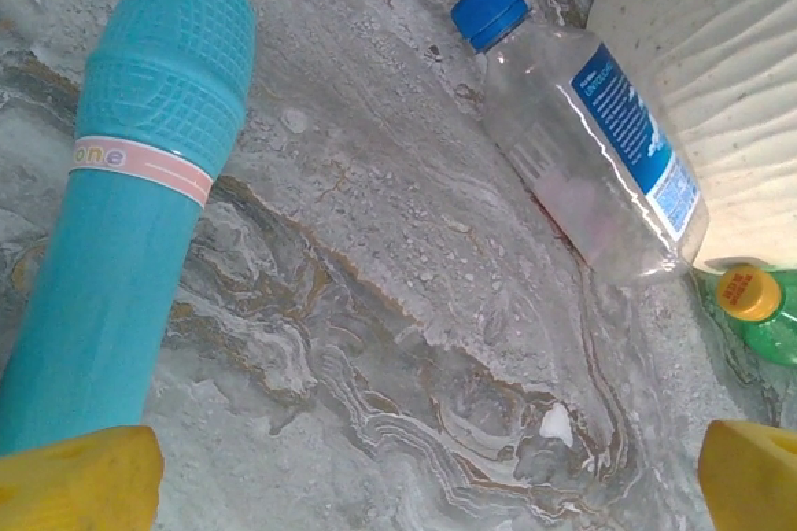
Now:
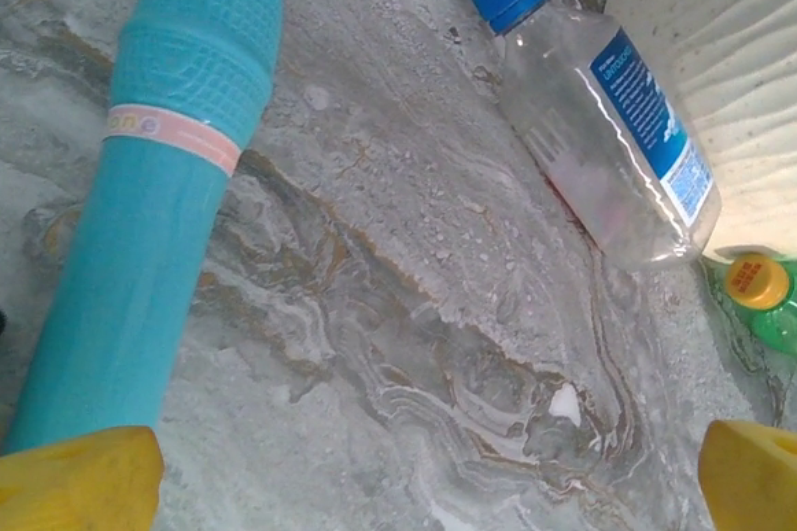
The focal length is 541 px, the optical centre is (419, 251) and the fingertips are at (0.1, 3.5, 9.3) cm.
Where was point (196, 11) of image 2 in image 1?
[163, 40]
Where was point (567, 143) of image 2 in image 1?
[552, 159]
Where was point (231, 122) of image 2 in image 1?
[201, 151]
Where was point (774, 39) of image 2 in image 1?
[756, 50]
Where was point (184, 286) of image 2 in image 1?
[157, 314]
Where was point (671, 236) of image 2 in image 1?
[659, 251]
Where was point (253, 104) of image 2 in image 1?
[224, 132]
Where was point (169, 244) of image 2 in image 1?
[137, 278]
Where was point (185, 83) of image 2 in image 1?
[152, 113]
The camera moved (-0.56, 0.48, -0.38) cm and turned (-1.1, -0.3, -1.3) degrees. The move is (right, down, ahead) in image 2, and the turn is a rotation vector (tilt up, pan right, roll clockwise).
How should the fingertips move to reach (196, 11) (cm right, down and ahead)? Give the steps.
Match in image 1: (163, 40)
Lens distortion: small
Without the rotation = (163, 40) rotated by (1.1, 0.3, 1.3) degrees = (169, 23)
Parallax in x = 169 − 196 = -27 px
Pixels from centre = 169 − 419 = -250 px
Depth = (focal length × move right − pixels from centre × move ahead) ÷ parallax = (541 × (-0.56) − (-250) × (-0.38)) ÷ (-27) = (-302.96 − 95) ÷ (-27) = -397.96 ÷ (-27) = 14.7 cm
Right of the camera = (x − centre x) × depth ÷ focal length = (196 − 419) × 14.7 ÷ 541 = -6.1 cm
Down from the camera = (y − centre y) × depth ÷ focal length = (11 − 251) × 14.7 ÷ 541 = -6.5 cm
Offset = (right, down, depth) − fingertips = (-6.1, -6.5, 14.7) − (0.1, 3.5, 9.3) = (-6.2, -10.0, 5.4) cm
Between the fingers? no
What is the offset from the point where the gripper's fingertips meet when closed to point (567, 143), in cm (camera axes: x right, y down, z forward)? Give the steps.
Match in image 1: (552, 159)
Lens distortion: small
Without the rotation = (552, 159) rotated by (1.1, 0.3, 1.3) degrees = (558, 151)
Parallax in x = 558 − 567 = -9 px, too small to triangulate
Depth by eye ≈ 24.2 cm
Right of the camera = (x − centre x) × depth ÷ focal length = (567 − 419) × 24.2 ÷ 541 = 6.6 cm
Down from the camera = (y − centre y) × depth ÷ focal length = (143 − 251) × 24.2 ÷ 541 = -4.8 cm
Offset = (right, down, depth) − fingertips = (6.6, -4.8, 24.2) − (0.1, 3.5, 9.3) = (6.5, -8.3, 14.9) cm
Between the fingers? no
